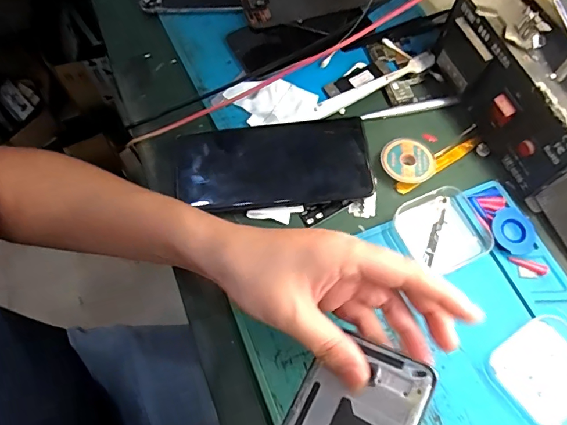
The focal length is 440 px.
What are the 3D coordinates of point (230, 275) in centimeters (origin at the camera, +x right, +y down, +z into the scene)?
(-3.2, 3.8, 26.1)

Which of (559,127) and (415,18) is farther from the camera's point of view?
(415,18)

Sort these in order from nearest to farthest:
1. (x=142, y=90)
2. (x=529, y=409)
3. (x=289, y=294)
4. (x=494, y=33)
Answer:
(x=289, y=294) < (x=529, y=409) < (x=494, y=33) < (x=142, y=90)

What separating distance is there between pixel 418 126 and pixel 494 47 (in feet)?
0.284

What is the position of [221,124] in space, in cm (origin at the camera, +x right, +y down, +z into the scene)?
(-5.8, -8.1, 40.1)

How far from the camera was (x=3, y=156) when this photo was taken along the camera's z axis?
13.00 inches

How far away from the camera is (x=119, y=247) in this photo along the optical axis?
31.7 centimetres

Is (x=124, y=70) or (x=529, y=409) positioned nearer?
(x=529, y=409)

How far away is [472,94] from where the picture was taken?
386 mm

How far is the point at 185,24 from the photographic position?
43.6 centimetres

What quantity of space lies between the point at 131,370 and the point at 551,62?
1.676ft

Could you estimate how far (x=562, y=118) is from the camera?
31.4cm

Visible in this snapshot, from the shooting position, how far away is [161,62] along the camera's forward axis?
0.431m

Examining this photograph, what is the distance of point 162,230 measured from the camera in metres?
0.286

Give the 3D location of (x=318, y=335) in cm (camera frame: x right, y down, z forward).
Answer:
(2.0, 7.2, 25.7)

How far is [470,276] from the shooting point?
1.150ft

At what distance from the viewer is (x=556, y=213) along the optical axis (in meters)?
0.359

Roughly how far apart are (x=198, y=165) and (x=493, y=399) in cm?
28.2

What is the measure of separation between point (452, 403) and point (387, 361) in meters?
0.088

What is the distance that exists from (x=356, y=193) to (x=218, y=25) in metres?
0.222

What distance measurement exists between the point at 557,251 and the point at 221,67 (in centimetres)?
33.6

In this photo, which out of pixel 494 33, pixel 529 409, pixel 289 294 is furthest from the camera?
pixel 494 33

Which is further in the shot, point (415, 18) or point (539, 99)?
point (415, 18)
